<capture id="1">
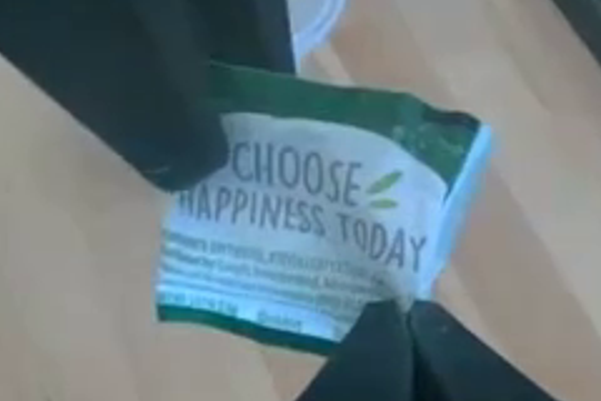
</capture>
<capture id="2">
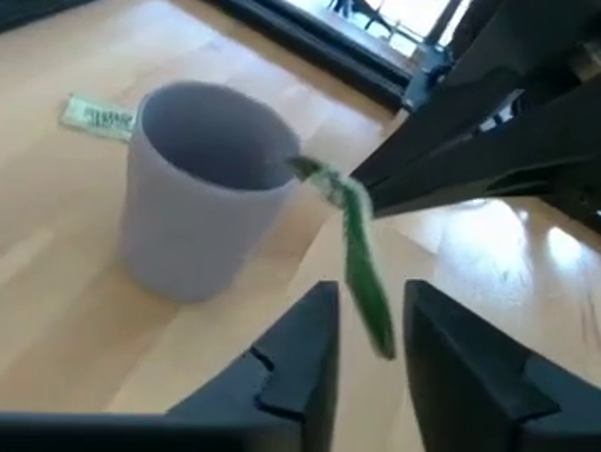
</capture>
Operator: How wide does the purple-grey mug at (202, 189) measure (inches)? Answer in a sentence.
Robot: My estimate is 3.3 in.
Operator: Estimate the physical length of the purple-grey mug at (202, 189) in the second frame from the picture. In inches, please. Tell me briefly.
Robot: About 4.8 in.
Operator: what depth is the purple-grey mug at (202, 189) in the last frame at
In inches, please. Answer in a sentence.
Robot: I'd say 9.8 in.
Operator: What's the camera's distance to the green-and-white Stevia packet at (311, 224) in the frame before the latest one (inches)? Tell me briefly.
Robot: Looks like 4.5 in.
